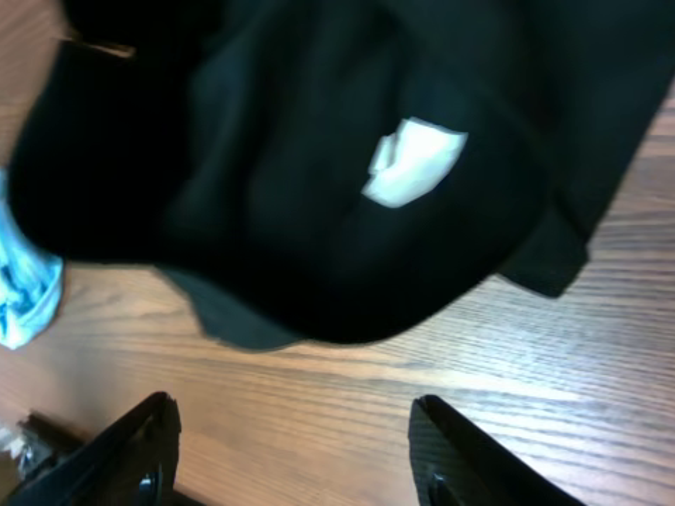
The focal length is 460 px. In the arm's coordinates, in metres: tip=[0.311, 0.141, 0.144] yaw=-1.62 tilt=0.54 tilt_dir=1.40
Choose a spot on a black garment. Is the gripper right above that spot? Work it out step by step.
Black garment: pixel (260, 62)
Spot straight below the gripper: (458, 226)
Gap right in the image ≈ -0.098 m
Gap up in the image ≈ 0.072 m
Image right, in the arm's axes = (cos(yaw), sin(yaw)) = (cos(-1.62), sin(-1.62)) = (-0.049, -0.999)
Image up, in the arm's axes = (-sin(yaw), cos(yaw)) = (0.999, -0.049)
Move = gap right * image right + gap up * image up = -0.098 * (-0.049, -0.999) + 0.072 * (0.999, -0.049) = (0.077, 0.094) m
Target = tip + move = (0.311, 0.141) + (0.077, 0.094) = (0.388, 0.235) m
Distance to move = sqrt(0.077^2 + 0.094^2) = 0.122 m
Lined up (within 0.02 m)? 0.122 >= 0.02, so no
